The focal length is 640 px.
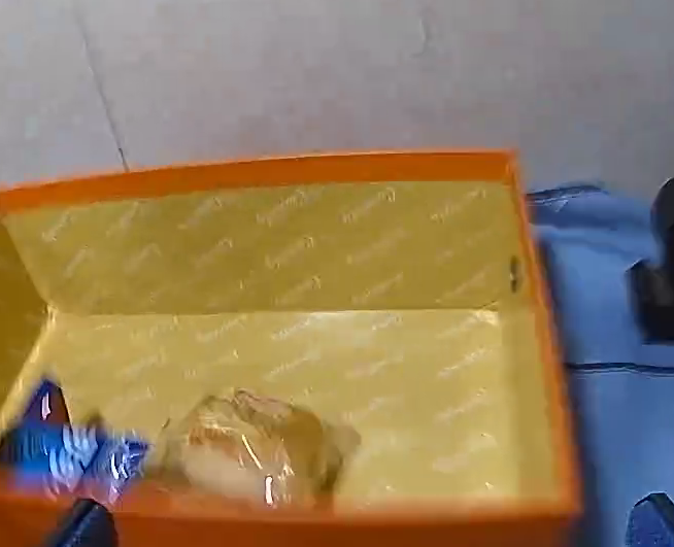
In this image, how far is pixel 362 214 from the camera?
373mm

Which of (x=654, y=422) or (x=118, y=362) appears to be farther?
(x=118, y=362)

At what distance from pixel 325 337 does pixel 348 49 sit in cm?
18.5

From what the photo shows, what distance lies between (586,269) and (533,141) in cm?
9.4

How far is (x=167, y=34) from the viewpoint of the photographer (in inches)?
16.05

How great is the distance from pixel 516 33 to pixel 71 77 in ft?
1.057

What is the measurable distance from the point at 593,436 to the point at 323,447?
146 millimetres

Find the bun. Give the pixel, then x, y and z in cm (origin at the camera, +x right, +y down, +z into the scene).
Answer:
[258, 434], at (-3.8, 7.7, 29.8)

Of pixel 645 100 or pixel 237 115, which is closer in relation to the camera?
pixel 645 100

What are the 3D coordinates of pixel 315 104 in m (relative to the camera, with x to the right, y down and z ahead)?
(-0.015, -0.115, 0.423)

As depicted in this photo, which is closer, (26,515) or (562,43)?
(26,515)

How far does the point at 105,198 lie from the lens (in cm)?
38.4

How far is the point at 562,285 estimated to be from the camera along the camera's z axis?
1.325ft

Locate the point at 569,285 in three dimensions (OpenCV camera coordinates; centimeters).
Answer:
(15.4, 0.7, 40.3)

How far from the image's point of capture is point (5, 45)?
43.1cm

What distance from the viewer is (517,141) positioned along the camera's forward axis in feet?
1.338

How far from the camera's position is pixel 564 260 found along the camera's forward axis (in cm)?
42.0

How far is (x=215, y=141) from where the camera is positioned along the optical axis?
459mm

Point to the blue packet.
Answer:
(65, 450)
